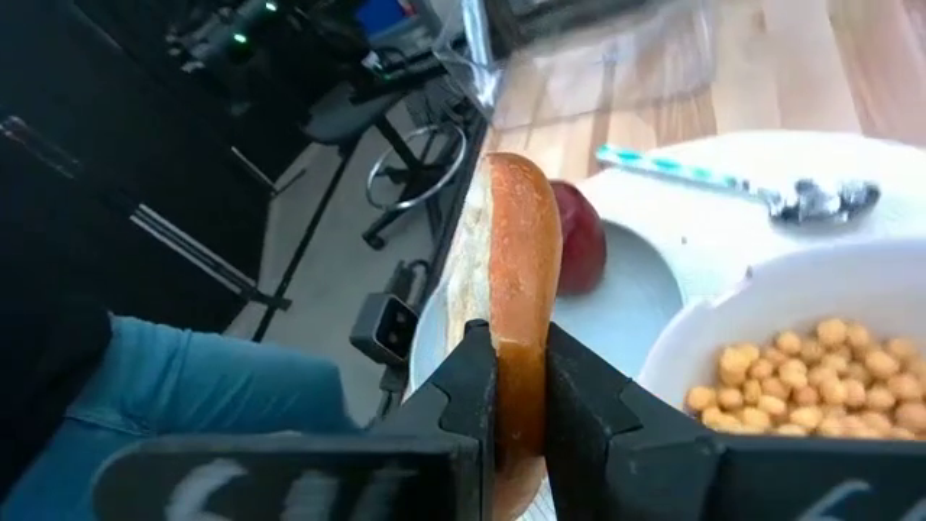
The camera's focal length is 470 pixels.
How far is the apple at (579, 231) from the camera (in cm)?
30.6
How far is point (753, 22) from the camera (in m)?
0.446
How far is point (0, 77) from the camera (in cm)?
166.2
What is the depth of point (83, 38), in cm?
202.7
